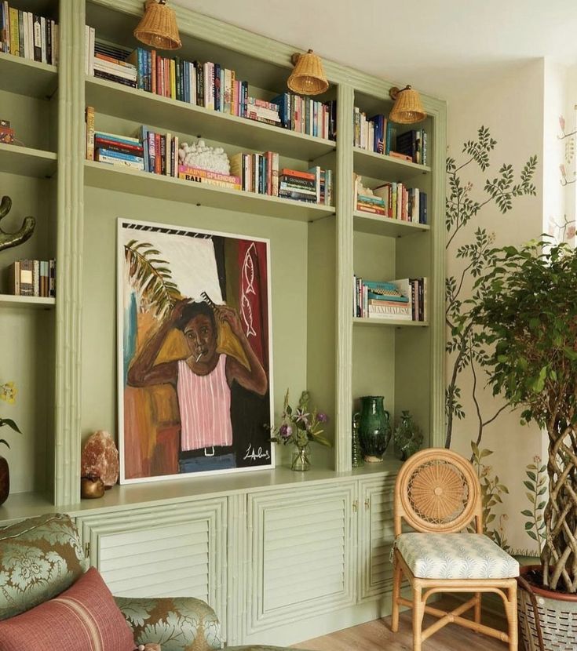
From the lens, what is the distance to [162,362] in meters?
2.93

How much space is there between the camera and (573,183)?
3178mm

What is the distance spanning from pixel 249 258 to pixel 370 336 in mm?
907

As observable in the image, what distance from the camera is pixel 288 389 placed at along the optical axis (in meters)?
3.34

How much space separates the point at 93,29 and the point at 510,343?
220 cm

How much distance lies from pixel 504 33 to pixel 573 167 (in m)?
0.78

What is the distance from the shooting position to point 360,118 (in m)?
3.30

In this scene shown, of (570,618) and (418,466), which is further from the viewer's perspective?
(418,466)

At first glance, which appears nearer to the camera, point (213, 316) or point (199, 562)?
point (199, 562)

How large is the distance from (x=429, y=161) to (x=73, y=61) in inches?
79.1

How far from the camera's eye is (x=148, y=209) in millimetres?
2959

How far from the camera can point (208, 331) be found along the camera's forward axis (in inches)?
121

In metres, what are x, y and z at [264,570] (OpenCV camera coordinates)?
(-0.11, 1.12, 2.81)

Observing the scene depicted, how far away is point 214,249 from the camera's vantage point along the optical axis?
3125 mm

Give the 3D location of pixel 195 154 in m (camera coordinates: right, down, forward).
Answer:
(-0.43, -0.80, 2.87)

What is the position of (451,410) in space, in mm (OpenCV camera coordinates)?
(941, 491, 3559)

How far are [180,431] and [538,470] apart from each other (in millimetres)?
1768

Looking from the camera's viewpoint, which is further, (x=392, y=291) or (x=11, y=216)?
(x=392, y=291)

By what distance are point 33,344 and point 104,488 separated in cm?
68

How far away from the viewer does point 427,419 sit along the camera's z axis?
3.52m

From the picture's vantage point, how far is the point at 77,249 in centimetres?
244
